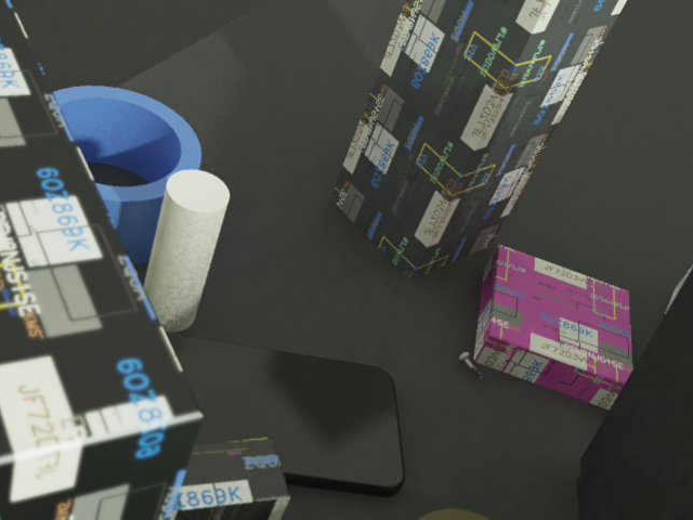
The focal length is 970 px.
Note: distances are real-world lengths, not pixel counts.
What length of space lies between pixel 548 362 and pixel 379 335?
0.094 meters

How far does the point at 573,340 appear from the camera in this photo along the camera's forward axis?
55.3 cm

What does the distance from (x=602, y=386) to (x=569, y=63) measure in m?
0.178

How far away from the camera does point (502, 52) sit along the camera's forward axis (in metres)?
0.487

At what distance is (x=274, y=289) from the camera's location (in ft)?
1.789

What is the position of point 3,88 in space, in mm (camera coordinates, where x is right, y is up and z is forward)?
(-97, 49, 270)

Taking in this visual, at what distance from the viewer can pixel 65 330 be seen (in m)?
0.216

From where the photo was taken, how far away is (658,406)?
16.63 inches

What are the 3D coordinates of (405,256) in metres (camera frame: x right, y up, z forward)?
(0.035, 0.002, 0.582)

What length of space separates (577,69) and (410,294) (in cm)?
15.7

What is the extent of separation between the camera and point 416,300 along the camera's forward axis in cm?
57.4

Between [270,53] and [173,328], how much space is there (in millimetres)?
294

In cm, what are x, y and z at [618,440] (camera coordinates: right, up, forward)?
(12.7, -8.5, 46.1)

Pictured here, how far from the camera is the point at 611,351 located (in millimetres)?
556

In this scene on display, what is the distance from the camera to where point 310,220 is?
0.598m

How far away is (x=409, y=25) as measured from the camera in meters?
0.527

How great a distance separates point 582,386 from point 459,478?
0.102 meters
